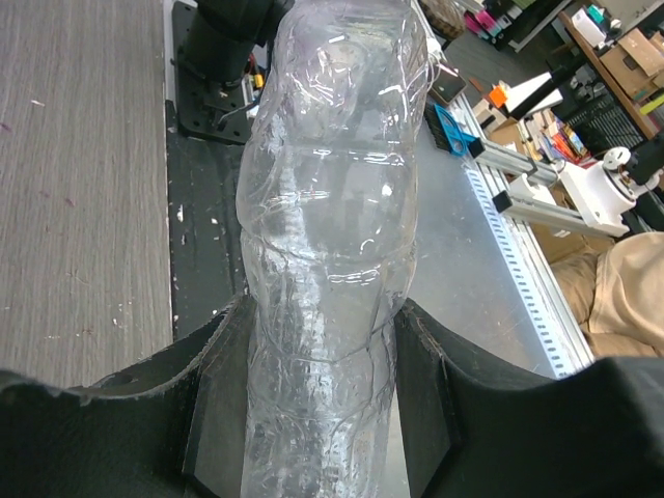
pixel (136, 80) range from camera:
38.1 cm
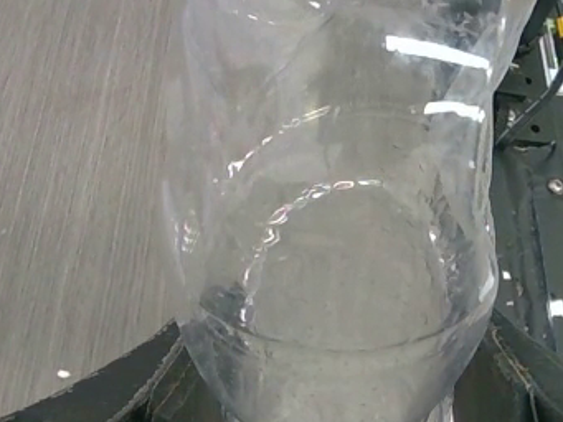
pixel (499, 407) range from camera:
8.4 cm
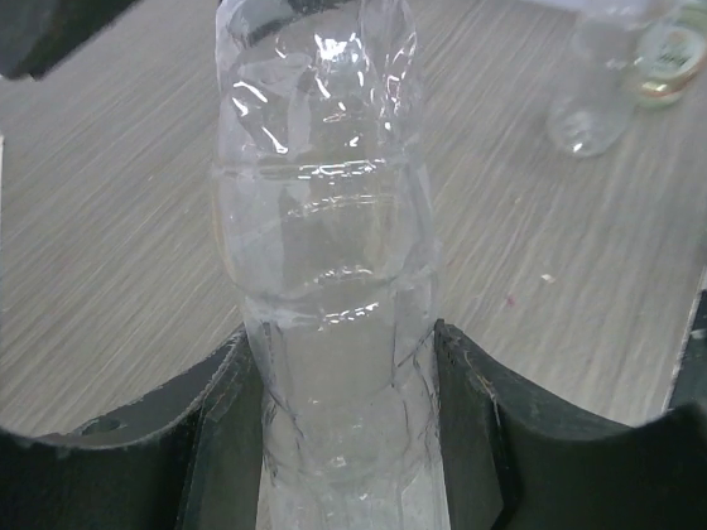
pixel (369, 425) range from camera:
10.7 cm
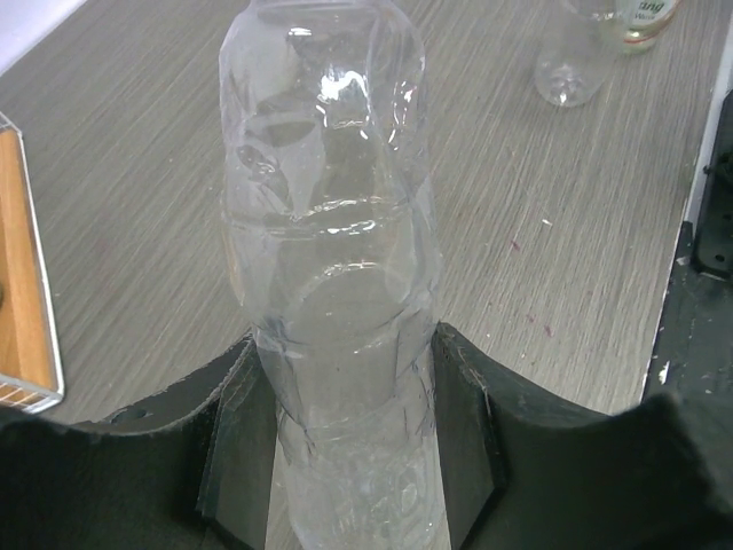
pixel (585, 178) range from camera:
37.9 cm
